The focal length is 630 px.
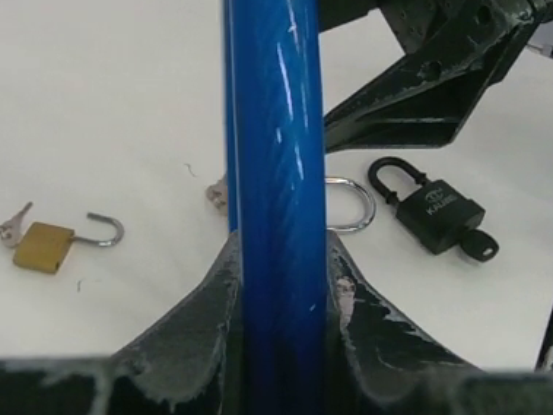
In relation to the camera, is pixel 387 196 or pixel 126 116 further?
pixel 126 116

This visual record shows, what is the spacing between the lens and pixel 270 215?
3.44 inches

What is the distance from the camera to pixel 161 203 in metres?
0.511

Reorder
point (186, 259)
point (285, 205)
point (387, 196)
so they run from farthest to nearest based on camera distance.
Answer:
point (387, 196), point (186, 259), point (285, 205)

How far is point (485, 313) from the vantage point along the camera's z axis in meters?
0.470

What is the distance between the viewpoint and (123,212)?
502mm

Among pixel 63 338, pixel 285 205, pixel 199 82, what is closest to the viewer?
pixel 285 205

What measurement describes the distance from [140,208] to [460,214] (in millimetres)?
253

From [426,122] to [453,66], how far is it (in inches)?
2.03

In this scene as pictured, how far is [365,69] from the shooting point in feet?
2.127

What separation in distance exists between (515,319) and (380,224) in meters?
0.125

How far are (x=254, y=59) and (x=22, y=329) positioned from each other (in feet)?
1.306

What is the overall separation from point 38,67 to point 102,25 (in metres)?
0.091

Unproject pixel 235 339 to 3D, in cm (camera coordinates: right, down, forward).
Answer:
(-0.6, 1.8, 8.9)

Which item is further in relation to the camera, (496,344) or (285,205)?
(496,344)

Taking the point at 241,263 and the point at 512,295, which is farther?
the point at 512,295

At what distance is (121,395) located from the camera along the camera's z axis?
1.37 inches

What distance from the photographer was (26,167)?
52.4cm

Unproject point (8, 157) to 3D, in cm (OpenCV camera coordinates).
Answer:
(-22.4, -4.3, 53.1)

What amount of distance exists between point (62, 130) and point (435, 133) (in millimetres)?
371

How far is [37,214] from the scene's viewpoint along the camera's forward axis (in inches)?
19.52

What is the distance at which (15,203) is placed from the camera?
500 millimetres

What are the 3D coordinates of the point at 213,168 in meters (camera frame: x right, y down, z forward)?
(-0.053, -0.034, 0.541)
